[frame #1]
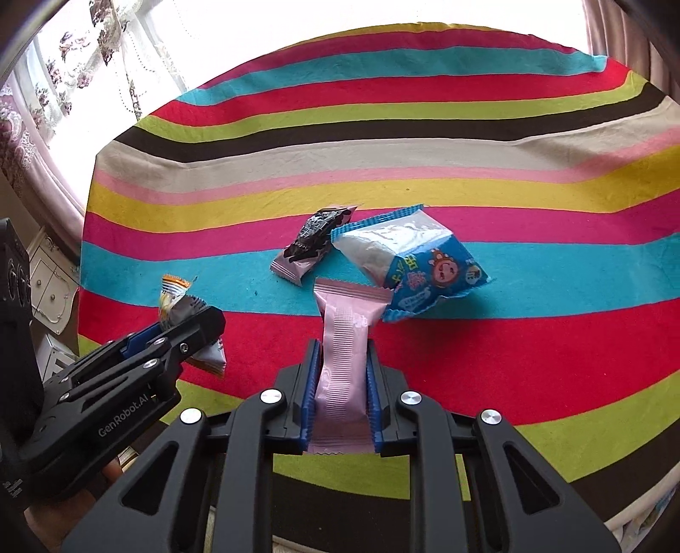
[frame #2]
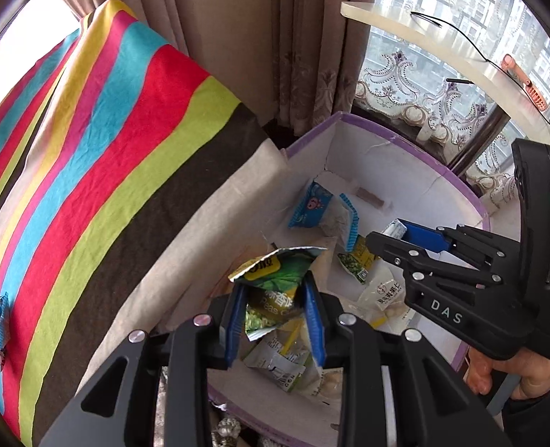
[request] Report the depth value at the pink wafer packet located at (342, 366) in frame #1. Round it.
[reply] 0.10 m
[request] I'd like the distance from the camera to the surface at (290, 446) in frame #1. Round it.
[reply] 0.06 m
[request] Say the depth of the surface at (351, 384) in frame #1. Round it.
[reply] 0.10 m
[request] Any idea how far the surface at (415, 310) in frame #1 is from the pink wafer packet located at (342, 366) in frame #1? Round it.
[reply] 0.06 m
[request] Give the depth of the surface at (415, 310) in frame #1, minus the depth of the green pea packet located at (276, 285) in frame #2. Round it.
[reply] 0.04 m
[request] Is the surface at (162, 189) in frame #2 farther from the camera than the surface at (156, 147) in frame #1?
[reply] no
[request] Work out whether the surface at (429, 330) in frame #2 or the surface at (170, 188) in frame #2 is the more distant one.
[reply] the surface at (429, 330) in frame #2
